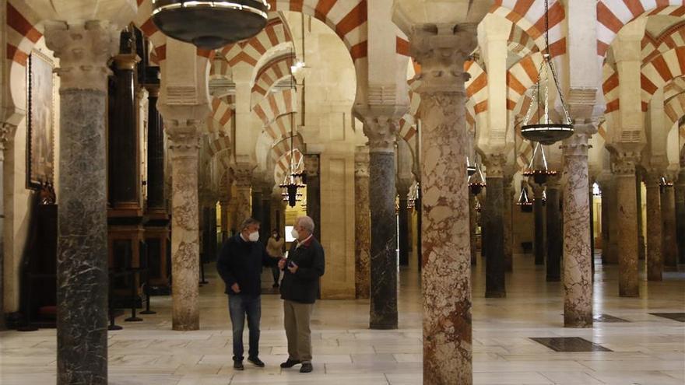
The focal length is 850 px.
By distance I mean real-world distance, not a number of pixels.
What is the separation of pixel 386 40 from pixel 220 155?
1610 cm

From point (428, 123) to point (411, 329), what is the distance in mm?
3574

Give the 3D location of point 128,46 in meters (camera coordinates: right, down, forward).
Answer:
(-2.40, -1.64, 9.52)

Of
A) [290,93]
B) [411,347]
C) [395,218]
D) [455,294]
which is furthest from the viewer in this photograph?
[290,93]

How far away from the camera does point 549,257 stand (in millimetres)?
13898

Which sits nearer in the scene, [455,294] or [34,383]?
[455,294]

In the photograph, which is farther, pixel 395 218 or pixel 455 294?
pixel 395 218

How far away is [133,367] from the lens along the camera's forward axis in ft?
18.2

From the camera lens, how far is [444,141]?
13.8ft

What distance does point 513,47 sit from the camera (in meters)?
12.9

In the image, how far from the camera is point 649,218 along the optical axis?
13703 mm

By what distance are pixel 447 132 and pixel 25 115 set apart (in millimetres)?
5028

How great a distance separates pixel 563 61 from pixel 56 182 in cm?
538

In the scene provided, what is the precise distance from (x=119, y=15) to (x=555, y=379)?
3.20 m

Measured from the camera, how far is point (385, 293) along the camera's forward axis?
292 inches

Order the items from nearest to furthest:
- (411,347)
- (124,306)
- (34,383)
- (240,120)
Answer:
(34,383) < (411,347) < (124,306) < (240,120)

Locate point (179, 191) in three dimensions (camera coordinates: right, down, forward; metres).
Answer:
(-1.40, -0.01, 7.31)

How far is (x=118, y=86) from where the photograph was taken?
976 centimetres

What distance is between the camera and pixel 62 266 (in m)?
4.30

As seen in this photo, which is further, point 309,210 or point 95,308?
point 309,210

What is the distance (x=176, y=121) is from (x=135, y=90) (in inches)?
124

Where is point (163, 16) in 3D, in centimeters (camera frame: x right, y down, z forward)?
(-76, -75, 362)

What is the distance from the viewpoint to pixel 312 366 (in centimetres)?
536
